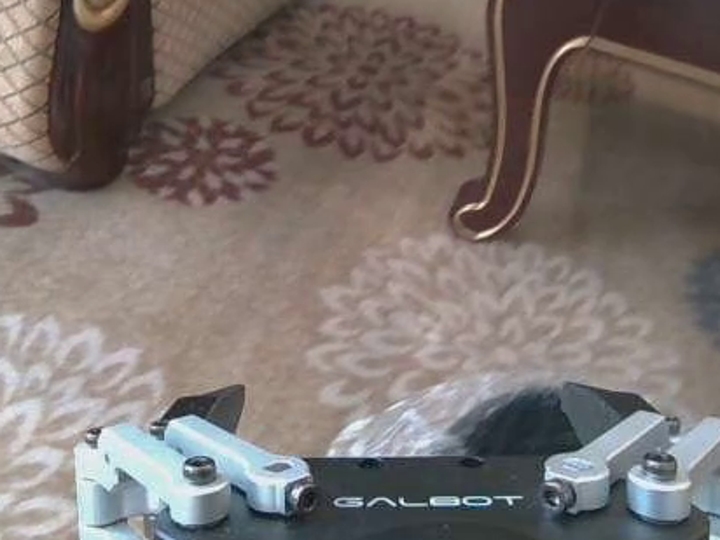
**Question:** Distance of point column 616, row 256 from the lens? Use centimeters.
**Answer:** 97.3 cm.

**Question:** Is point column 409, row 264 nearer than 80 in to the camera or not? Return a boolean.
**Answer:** True

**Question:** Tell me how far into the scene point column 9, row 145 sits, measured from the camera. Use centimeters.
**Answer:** 77.0 cm.

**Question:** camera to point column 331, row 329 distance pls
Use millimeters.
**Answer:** 785 mm.

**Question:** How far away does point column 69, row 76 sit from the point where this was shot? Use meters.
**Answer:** 0.729 m.

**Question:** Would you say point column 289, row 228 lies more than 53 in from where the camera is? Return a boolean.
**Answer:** False

